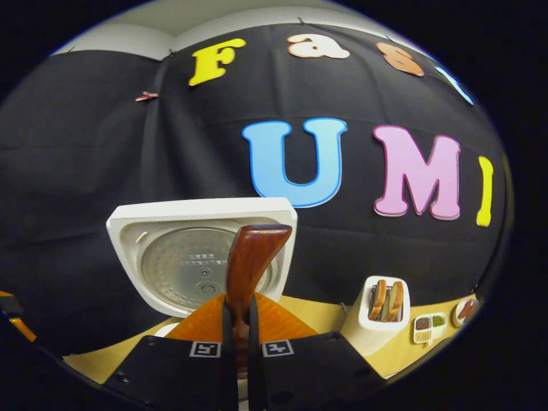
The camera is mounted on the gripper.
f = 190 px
Operator: The point at [137, 262] and the point at [199, 157]: distance? Measure in cm. Roughly is fine.
Robot: 49 cm
Operator: The point at [198, 147] and the point at [239, 246]: distance? Measure in cm. Roughly is fine.
Robot: 58 cm
Operator: The point at [306, 327] and the point at [383, 133]: distance? Measure in cm. Roughly is fine.
Robot: 59 cm
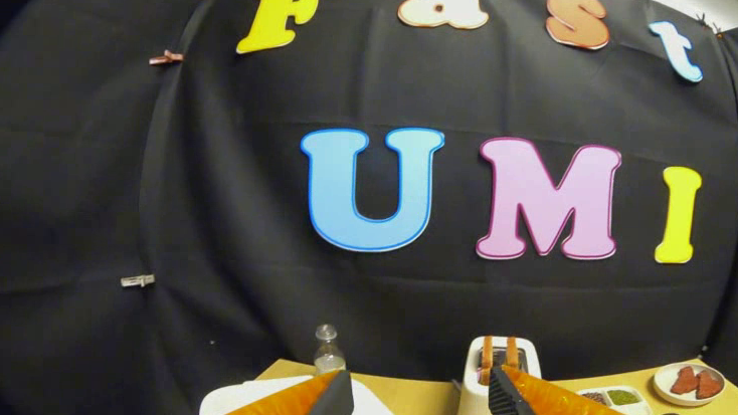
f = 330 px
Operator: The point at [453, 237] and the point at [456, 349]: distance? Measure in cm. Roughly is fine.
Robot: 32 cm
Operator: The point at [374, 92] and the point at [642, 358]: distance? Measure in cm. Roughly is fine.
Robot: 112 cm
Operator: The point at [229, 157] and the point at [336, 168]: distance? Measure in cm. Roughly is fine.
Robot: 30 cm
